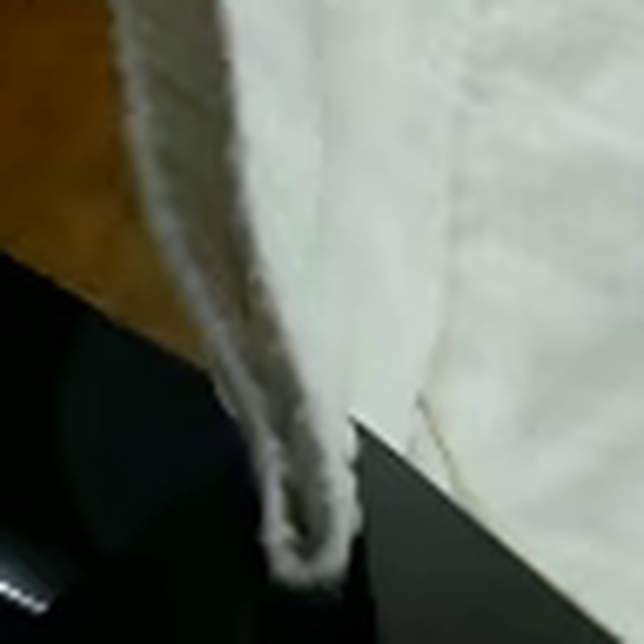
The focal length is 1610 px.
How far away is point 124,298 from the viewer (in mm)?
261

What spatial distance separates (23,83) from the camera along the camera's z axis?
24.7 centimetres

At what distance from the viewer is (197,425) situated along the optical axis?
0.271 m

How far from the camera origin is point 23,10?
0.799ft

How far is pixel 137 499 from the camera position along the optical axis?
0.273 m

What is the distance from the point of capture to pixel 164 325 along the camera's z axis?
0.264 meters

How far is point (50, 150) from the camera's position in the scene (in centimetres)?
25.1

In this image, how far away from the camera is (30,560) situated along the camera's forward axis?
0.272 metres
